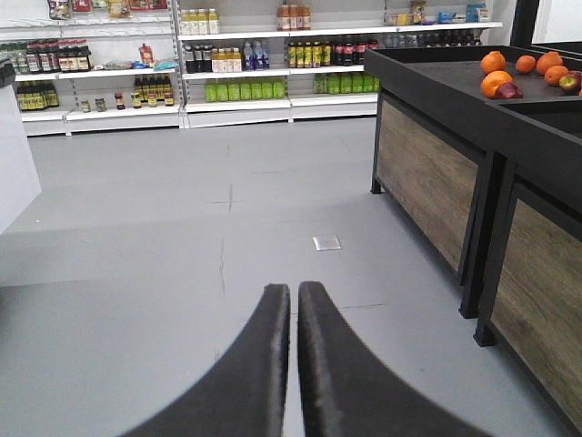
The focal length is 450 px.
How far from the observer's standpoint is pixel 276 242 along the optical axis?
2083mm

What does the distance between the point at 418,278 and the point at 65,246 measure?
159.1 cm

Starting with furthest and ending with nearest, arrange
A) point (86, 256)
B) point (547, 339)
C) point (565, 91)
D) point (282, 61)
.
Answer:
point (282, 61)
point (86, 256)
point (565, 91)
point (547, 339)

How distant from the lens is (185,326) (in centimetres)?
158.1

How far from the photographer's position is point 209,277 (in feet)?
6.06

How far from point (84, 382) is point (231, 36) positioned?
303.4 cm

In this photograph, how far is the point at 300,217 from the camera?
7.597ft

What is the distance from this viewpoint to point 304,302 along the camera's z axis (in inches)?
4.49

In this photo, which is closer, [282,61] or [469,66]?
[469,66]

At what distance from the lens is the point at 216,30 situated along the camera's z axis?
12.132ft

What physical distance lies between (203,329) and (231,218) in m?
0.84

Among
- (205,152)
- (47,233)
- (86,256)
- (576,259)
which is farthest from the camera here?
(205,152)

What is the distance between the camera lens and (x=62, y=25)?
12.505ft

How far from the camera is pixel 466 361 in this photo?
137.9cm

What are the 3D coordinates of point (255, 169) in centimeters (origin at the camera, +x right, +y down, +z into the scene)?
(-23.0, -22.7, 296.3)

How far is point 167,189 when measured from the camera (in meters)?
2.69

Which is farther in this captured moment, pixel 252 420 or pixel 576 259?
pixel 576 259

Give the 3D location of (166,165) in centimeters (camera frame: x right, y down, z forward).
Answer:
(-84.0, -26.7, 308.5)

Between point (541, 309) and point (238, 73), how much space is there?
3.25 m

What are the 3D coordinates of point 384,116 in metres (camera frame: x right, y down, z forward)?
(0.470, -0.436, 2.253)

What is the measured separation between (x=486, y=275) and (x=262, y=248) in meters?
0.98

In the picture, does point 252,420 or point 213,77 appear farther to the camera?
point 213,77

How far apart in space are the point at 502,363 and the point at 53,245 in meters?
1.92
